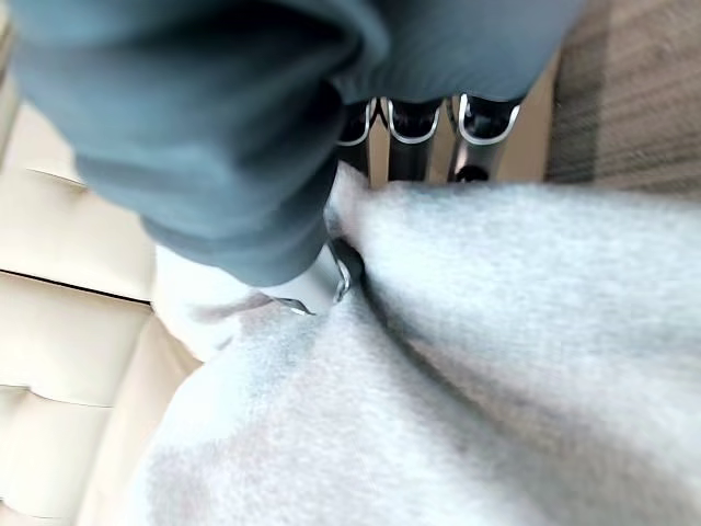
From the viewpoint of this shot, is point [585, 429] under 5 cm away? no
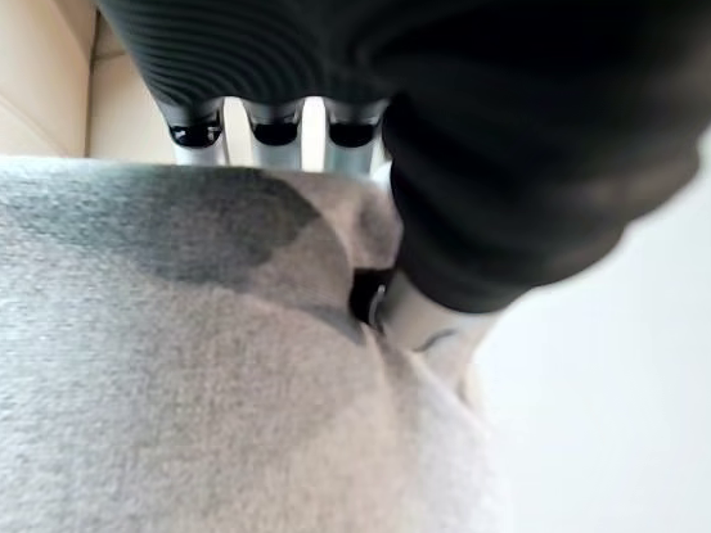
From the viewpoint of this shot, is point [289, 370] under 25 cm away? yes
